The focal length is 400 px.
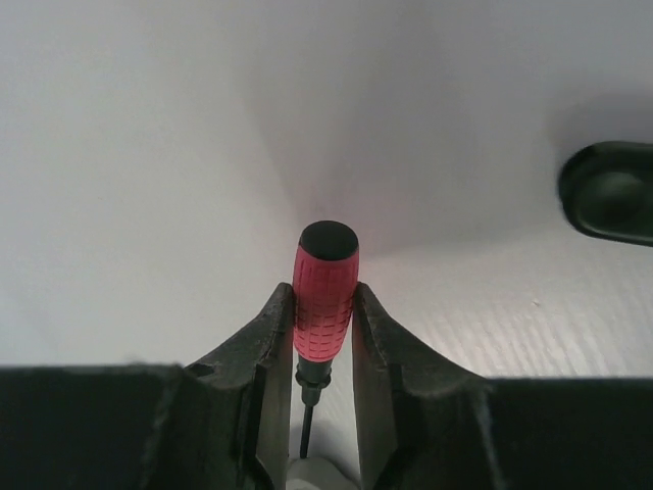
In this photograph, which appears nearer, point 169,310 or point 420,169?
point 420,169

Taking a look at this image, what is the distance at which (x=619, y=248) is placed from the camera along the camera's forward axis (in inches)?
4.67

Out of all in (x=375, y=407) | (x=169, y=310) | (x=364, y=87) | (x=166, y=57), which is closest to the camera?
(x=375, y=407)

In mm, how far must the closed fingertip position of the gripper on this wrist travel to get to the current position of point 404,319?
38

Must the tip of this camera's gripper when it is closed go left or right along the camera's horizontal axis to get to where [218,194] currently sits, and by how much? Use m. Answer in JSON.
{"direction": "left", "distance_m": 0.048}

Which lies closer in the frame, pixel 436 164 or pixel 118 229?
pixel 436 164

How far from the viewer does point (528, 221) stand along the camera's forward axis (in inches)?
5.00

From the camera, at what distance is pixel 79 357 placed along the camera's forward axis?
0.312m

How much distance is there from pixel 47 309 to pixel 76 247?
9.0 cm

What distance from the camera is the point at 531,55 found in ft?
0.359

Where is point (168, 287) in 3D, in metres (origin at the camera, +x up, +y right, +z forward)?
(-0.024, -0.090, 0.223)

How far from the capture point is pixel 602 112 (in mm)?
108

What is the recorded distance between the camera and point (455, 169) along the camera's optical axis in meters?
0.131

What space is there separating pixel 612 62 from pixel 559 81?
12 mm

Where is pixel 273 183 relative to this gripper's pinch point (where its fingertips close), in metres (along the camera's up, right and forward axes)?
(0.042, -0.021, 0.014)

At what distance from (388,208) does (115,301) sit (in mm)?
199

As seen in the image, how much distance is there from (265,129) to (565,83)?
0.332 feet

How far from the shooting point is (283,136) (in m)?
0.153

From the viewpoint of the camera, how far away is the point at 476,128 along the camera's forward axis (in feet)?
0.403

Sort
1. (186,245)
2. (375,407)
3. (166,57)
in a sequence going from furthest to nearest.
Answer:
(186,245), (166,57), (375,407)

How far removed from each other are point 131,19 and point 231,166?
0.235 feet

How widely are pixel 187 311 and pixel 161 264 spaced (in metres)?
0.030

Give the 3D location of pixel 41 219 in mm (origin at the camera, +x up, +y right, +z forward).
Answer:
(16, -186, 254)

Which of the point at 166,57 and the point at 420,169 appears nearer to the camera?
the point at 420,169

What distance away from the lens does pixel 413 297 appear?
157 millimetres

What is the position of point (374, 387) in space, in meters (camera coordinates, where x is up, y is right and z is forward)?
(-0.030, 0.010, 0.084)

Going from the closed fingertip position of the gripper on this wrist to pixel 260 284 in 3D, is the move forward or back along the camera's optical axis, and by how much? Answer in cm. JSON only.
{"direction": "forward", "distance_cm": 4.1}
